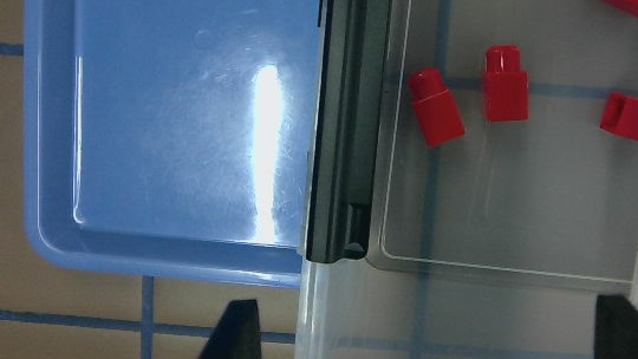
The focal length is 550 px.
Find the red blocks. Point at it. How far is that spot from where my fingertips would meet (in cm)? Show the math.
Where the fingertips would meet: at (423, 308), depth ≈ 16.0 cm
Red blocks: at (435, 108), depth ≈ 41.7 cm
Ahead = object depth - fingertip depth = 41.7 - 16.0 = 25.7 cm
Right of the fingertips ≈ 2.9 cm
Down from the fingertips ≈ -6.1 cm
Straight-line distance = sqrt(ahead^2 + right^2 + down^2) = sqrt(25.7^2 + 2.9^2 + (-6.1)^2) = 26.6 cm
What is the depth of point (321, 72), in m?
0.277
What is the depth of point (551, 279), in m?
0.471
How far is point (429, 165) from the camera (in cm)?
45.9
